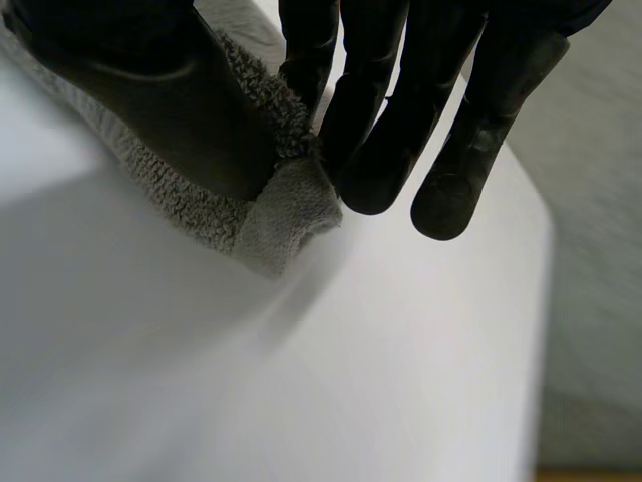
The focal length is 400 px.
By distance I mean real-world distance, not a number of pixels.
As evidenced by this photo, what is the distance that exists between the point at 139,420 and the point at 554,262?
2.267 feet

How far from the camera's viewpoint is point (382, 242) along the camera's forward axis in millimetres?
266

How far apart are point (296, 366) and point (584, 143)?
1.861 ft

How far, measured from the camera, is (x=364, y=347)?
22.3 cm

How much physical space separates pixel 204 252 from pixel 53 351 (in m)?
0.065

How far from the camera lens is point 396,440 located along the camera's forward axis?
22.3cm

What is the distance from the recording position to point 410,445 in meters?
0.230

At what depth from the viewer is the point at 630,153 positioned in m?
0.533

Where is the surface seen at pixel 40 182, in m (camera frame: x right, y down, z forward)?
(-0.098, -0.020, 0.139)

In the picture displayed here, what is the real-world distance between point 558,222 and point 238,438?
2.060 ft

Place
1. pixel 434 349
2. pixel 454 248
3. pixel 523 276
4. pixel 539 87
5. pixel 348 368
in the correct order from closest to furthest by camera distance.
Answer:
pixel 348 368 < pixel 434 349 < pixel 454 248 < pixel 523 276 < pixel 539 87

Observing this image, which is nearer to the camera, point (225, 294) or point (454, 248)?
point (225, 294)

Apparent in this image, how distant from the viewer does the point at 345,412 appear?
20.3 cm

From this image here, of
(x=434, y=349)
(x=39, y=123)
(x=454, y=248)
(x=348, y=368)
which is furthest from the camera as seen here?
(x=454, y=248)

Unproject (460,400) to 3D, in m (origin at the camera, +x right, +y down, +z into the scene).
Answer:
(0.100, 0.113, 0.274)

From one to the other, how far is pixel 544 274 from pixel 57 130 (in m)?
0.511

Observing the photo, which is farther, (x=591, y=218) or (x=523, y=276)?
(x=591, y=218)

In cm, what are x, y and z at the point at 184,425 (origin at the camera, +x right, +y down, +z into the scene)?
(-5.0, 7.1, 14.8)

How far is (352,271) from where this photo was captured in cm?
23.5

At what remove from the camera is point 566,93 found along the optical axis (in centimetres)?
53.8

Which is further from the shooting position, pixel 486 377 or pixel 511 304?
pixel 511 304

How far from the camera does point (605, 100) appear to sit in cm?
52.0

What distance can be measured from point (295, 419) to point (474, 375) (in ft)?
0.561
